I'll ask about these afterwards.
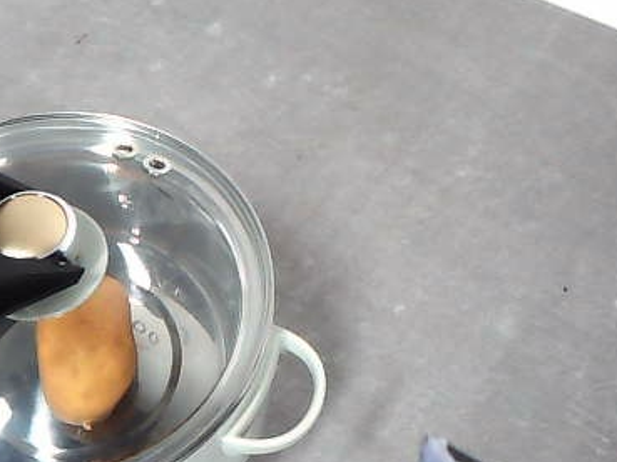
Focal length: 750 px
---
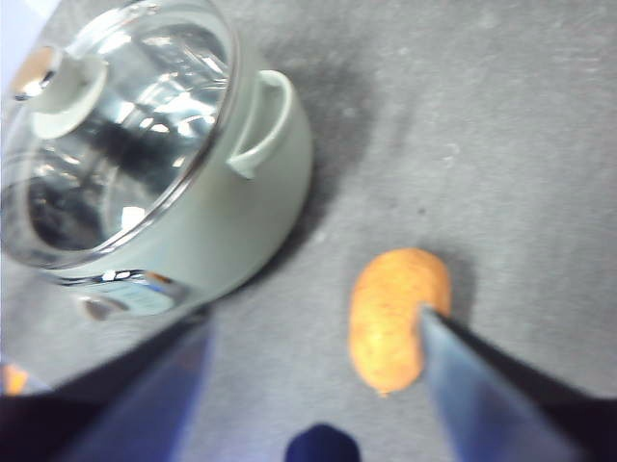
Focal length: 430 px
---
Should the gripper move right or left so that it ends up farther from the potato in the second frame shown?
left
